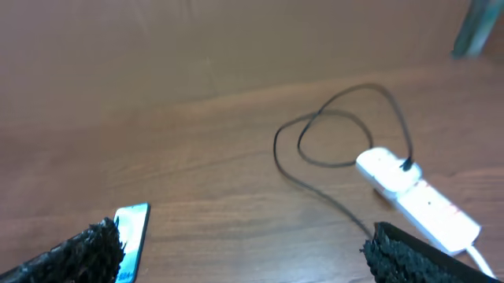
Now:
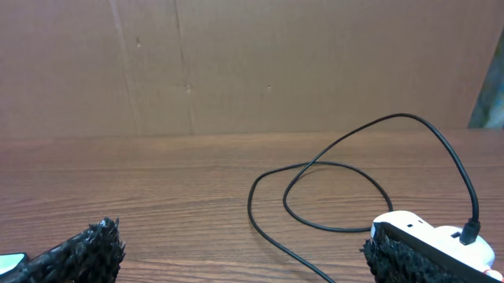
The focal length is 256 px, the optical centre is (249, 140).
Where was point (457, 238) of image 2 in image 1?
[402, 168]
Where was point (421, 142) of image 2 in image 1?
[407, 80]
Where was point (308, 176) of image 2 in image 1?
[314, 126]
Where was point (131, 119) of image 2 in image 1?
[166, 90]
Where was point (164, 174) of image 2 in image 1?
[208, 137]
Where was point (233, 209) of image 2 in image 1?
[264, 158]
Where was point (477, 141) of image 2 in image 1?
[454, 74]
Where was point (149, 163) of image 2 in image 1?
[193, 128]
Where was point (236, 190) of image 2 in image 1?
[264, 143]
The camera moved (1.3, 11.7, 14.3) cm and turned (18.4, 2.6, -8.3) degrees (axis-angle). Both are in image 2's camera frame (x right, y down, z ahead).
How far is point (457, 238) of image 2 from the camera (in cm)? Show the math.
Same point in image 1: (402, 168)
Lens distortion: small
With the camera's turn undone = (402, 168) rotated by (-18.4, -2.6, 8.3) degrees = (390, 279)
Disparity in x = 390 − 457 = -67 px
Pixels from centre = 390 − 249 = 141 px
Depth = (focal length × move right − pixels from centre × move ahead) / disparity = (256 × 1.3 − 141 × 14.3) / (-67) = (332.8 − 2016.3) / (-67) = -1683.5 / (-67) = 25.1 cm
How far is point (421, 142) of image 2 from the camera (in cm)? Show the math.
Same point in image 1: (407, 80)
Lens distortion: small
With the camera's turn undone = (407, 80) rotated by (-18.4, -2.6, 8.3) degrees = (391, 185)
Disparity in y = 185 − 142 = 43 px
Pixels from centre = 185 − 140 = 45 px
Depth = (focal length × move down − pixels from centre × move ahead) / disparity = (256 × 11.7 − 45 × 14.3) / 43 = (2995.2 − 643.5) / 43 = 2351.7 / 43 = 54.7 cm
